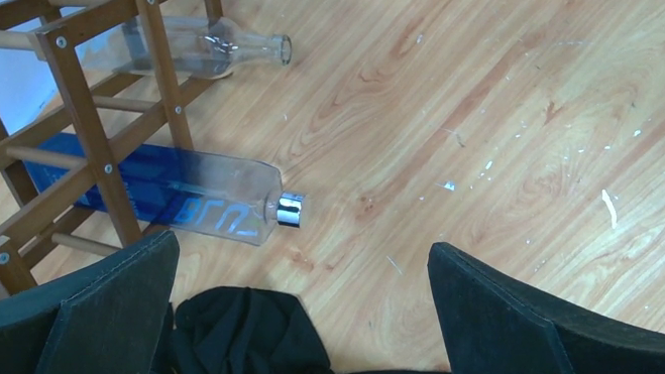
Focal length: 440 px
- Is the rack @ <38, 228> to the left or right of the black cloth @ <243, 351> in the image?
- left
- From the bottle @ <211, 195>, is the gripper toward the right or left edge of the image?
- right
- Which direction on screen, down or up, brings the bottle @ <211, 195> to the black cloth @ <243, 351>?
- down
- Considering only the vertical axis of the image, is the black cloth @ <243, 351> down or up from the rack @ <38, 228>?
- down
